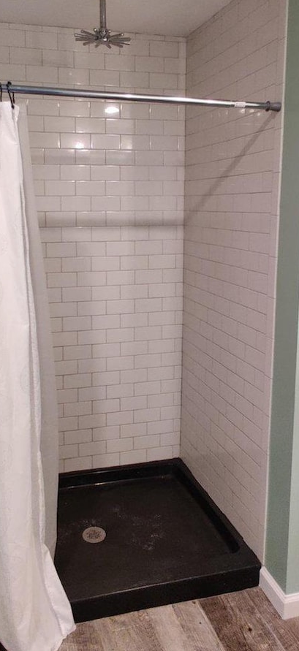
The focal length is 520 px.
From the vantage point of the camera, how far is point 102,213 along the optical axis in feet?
9.00

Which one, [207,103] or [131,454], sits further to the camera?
[131,454]

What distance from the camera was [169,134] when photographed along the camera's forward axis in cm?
278

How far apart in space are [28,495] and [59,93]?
1370mm

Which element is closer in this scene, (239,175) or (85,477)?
(239,175)

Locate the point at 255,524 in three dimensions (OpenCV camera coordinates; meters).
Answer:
(0.44, 0.82, 2.34)

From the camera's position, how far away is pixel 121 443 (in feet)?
10.1

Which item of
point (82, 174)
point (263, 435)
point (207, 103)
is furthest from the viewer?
point (82, 174)

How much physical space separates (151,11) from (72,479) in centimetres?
242

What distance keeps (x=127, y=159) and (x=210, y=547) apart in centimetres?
193

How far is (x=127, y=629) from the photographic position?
2.13 metres

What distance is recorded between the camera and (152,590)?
86.6 inches

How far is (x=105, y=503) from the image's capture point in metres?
2.85

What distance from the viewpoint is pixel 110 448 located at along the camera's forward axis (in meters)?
3.05

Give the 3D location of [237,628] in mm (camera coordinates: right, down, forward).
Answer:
(328, 1131, 2138)

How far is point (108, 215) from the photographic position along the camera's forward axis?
2754 mm

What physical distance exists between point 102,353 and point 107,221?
722 mm

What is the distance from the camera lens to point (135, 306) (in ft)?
9.55

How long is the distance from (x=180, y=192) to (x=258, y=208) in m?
0.83

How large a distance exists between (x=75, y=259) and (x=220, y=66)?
3.88 ft

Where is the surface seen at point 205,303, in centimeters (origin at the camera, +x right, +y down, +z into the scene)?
(28, -12, 271)

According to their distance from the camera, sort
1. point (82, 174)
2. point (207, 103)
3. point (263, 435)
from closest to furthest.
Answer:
point (207, 103) < point (263, 435) < point (82, 174)
